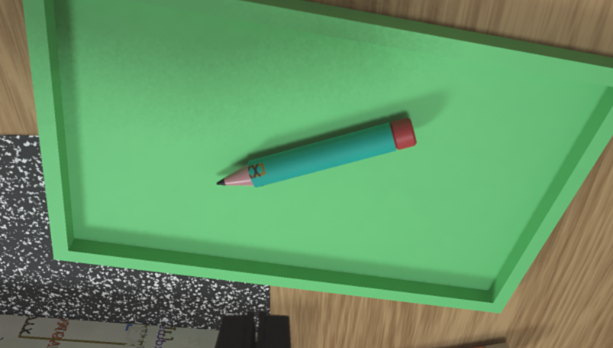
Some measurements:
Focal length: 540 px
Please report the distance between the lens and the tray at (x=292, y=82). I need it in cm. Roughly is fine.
21 centimeters
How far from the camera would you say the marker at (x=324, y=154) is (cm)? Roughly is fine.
22 centimeters
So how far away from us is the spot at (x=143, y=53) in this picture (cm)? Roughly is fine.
21 centimeters
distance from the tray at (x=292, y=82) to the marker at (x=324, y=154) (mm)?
32 millimeters
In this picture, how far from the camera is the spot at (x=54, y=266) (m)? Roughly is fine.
0.28 meters
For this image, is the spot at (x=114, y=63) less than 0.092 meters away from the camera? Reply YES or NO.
NO
